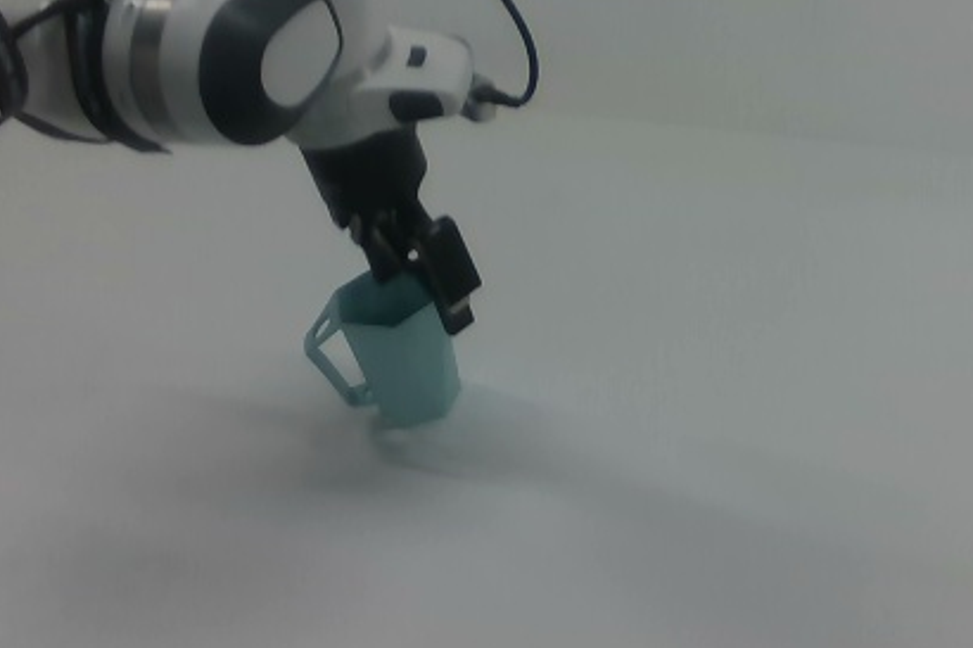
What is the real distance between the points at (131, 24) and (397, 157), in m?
0.204
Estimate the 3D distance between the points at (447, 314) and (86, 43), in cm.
31.0
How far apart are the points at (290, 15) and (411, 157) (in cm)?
17.6
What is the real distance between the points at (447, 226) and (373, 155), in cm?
6.6
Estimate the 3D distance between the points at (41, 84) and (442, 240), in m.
0.262
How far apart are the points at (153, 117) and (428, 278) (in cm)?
24.1
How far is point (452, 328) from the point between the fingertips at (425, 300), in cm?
5.0
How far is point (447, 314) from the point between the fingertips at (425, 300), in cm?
5.4
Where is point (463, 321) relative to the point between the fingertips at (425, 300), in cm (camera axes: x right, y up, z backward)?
3.1, -1.2, 4.4
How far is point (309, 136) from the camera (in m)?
0.886
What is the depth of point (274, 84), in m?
0.774
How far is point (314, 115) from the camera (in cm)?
87.3
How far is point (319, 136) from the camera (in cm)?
88.4
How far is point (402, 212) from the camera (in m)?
0.936
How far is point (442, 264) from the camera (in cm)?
93.0
